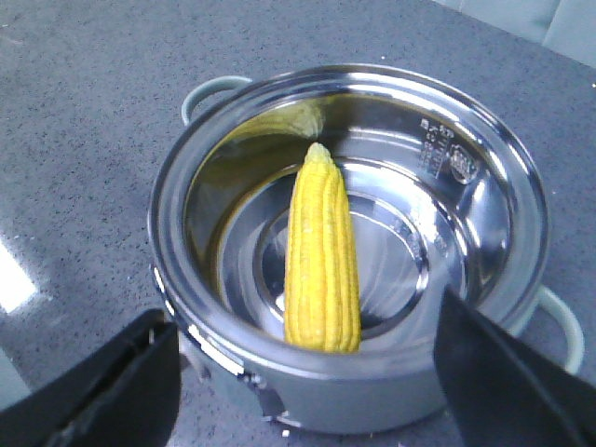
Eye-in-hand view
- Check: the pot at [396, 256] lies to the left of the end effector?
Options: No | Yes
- No
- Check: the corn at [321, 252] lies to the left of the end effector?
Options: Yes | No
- No
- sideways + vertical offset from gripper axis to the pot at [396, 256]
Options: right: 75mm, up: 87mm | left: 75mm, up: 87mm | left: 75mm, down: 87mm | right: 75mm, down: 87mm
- right: 75mm, down: 87mm
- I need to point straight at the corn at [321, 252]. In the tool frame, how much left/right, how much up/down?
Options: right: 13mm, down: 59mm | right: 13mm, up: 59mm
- right: 13mm, down: 59mm
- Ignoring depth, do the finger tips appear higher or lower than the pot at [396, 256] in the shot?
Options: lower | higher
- lower
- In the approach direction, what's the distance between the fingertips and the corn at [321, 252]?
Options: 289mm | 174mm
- 174mm
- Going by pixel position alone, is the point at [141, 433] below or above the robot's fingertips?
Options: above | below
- below
